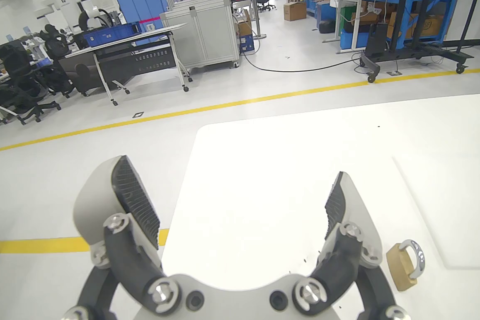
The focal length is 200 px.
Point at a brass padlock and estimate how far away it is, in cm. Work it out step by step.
Pixel: (404, 275)
Edge pixels: (399, 243), (415, 284)
Apparent span = sqrt((415 - 399)^2 + (284 - 243)^2) = 44 px
Real span ≈ 4.4 cm
Depth = focal length * real span / apparent span = 200 * 4.4 / 44 = 20.0 cm
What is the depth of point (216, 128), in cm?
50.9
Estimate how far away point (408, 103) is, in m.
0.455
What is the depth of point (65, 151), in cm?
210.2
